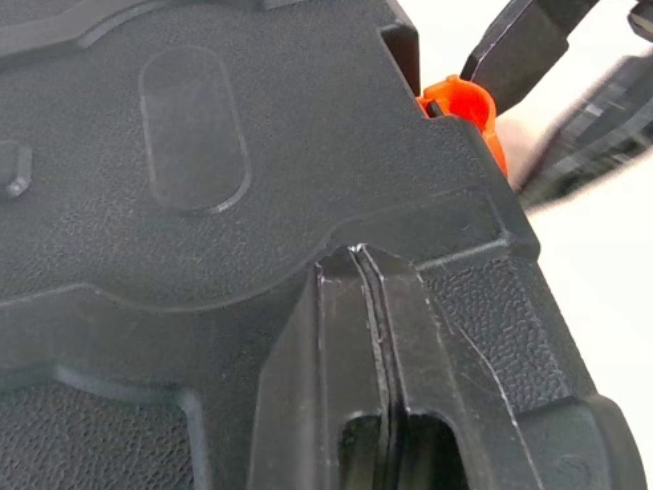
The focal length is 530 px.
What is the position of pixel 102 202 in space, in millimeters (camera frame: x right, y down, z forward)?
(-54, -10, 124)

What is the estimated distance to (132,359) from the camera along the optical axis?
95 mm

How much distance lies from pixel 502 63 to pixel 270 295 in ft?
0.390

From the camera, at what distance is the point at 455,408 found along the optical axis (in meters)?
0.068

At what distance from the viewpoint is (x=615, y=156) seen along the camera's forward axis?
0.441 feet

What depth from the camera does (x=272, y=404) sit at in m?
0.071

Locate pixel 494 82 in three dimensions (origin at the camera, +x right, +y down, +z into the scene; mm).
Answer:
(56, -54, 174)

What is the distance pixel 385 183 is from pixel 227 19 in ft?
0.218

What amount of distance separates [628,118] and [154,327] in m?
0.121

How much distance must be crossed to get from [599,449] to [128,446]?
0.081 metres

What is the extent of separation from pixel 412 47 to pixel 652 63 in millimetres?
60

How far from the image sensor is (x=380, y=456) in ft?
0.216

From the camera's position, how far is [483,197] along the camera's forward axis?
0.392 ft

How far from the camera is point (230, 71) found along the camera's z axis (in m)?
0.131

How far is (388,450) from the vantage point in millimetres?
66

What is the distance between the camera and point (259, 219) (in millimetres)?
117

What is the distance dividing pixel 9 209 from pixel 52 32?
0.185ft

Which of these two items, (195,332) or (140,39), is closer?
(195,332)

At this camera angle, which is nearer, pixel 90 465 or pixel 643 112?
pixel 90 465

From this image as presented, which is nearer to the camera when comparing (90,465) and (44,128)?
(90,465)

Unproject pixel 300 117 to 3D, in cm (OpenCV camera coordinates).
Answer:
(-0.6, -3.0, 12.3)
